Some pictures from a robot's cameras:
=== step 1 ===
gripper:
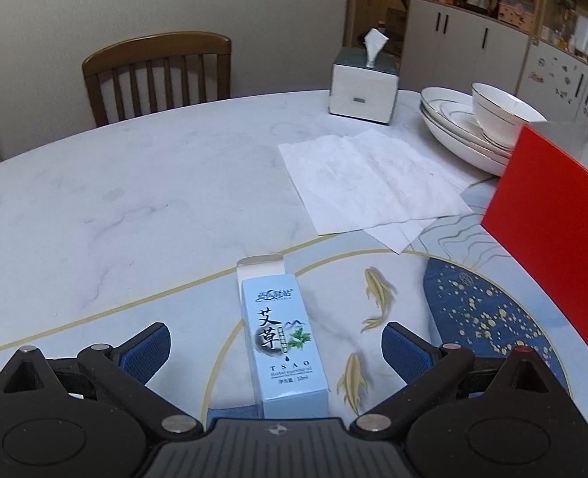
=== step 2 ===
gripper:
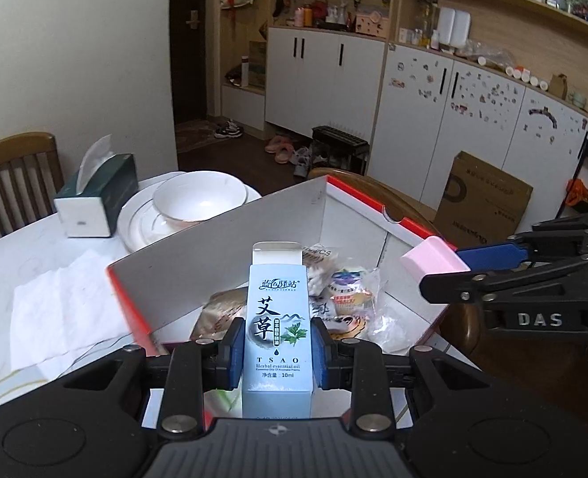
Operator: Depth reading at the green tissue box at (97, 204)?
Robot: 40.0 centimeters
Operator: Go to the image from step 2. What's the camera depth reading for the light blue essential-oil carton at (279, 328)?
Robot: 14.1 centimeters
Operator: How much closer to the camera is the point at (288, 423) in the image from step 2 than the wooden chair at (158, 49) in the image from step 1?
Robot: 73.5 centimeters
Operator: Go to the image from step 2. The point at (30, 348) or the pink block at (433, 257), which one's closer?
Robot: the pink block at (433, 257)
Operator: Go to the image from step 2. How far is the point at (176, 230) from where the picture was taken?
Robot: 36.2 centimeters
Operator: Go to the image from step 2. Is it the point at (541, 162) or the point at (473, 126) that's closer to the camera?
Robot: the point at (541, 162)
